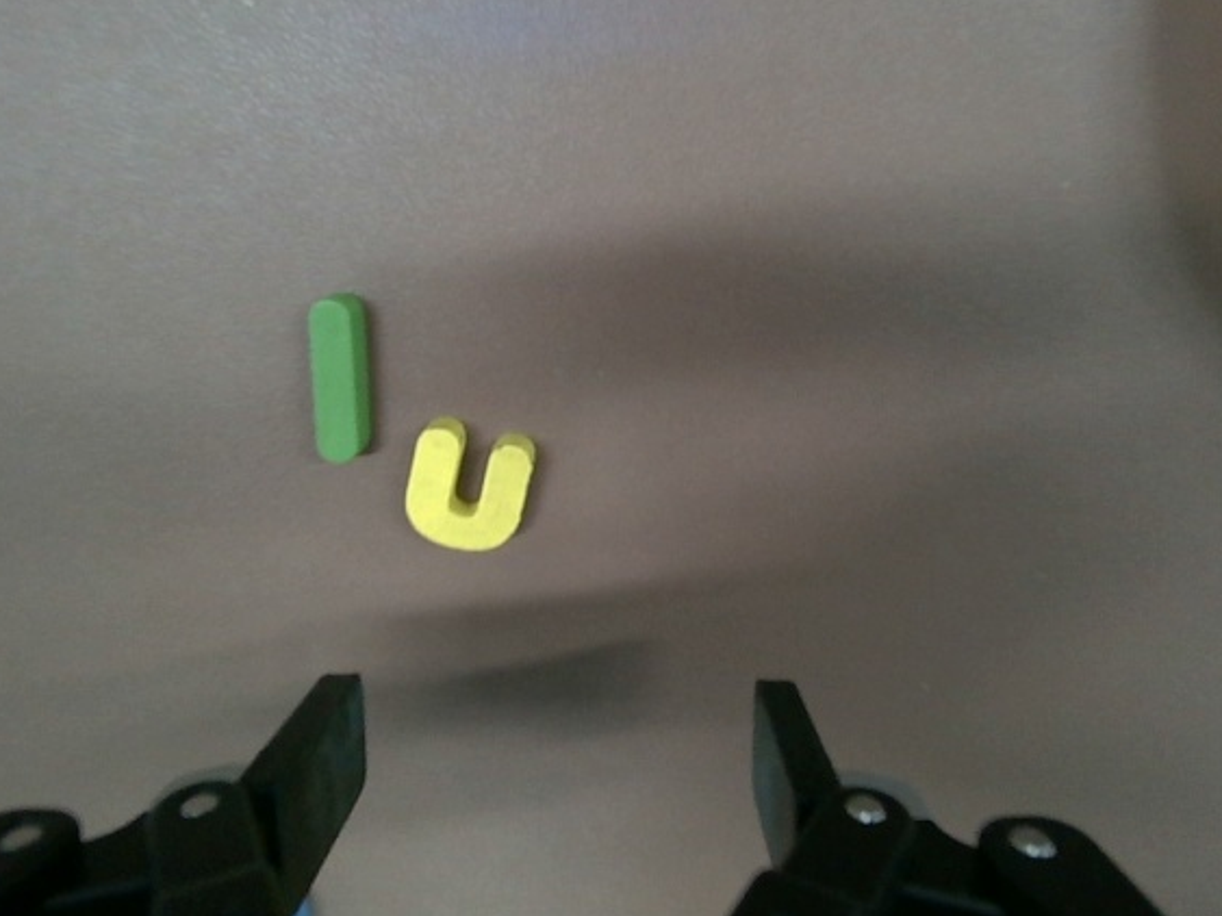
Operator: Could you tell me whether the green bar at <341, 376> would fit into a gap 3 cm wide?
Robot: Yep
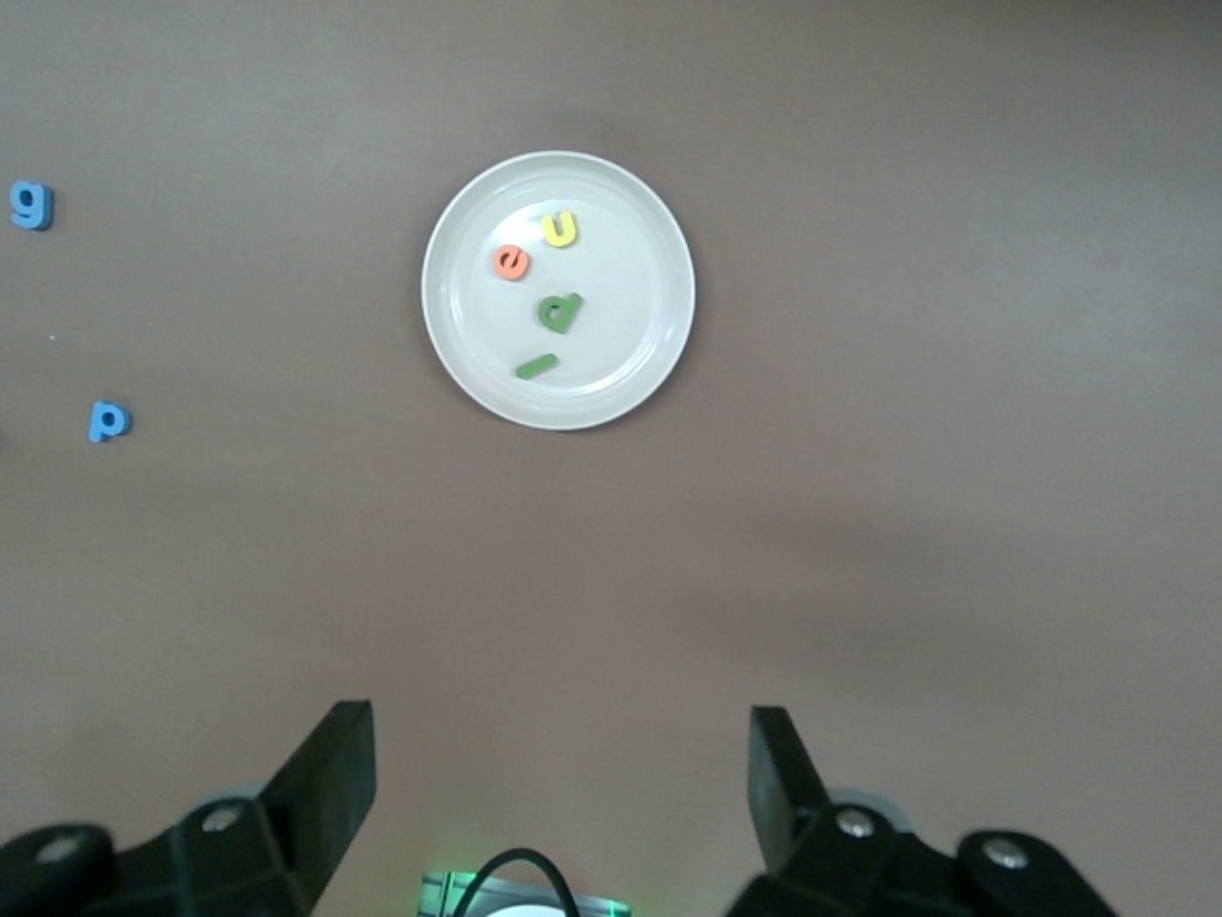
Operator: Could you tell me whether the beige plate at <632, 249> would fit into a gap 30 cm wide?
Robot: Yep
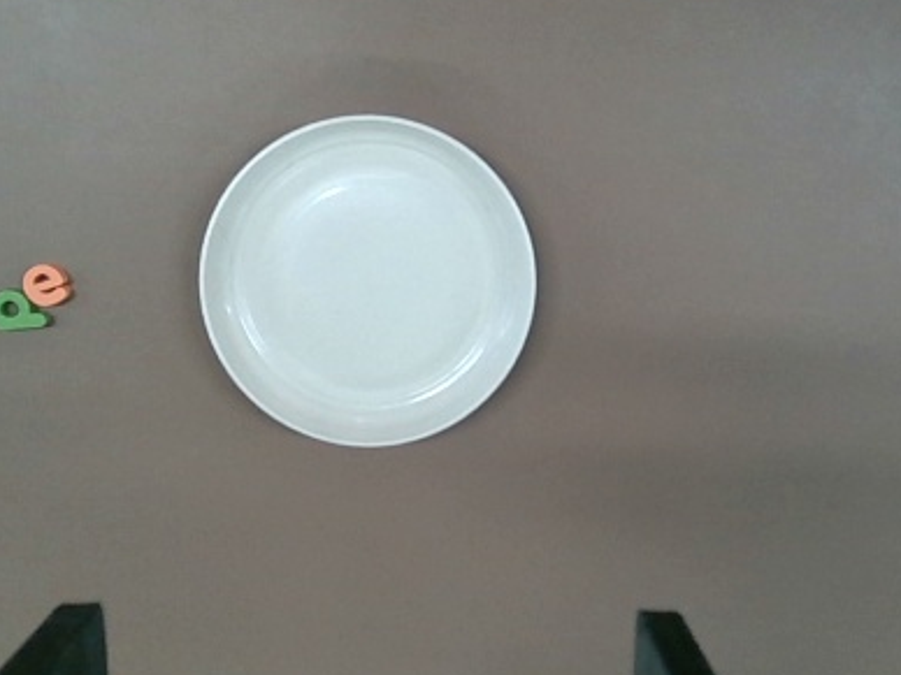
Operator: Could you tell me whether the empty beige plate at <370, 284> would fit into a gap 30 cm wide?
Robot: Yep
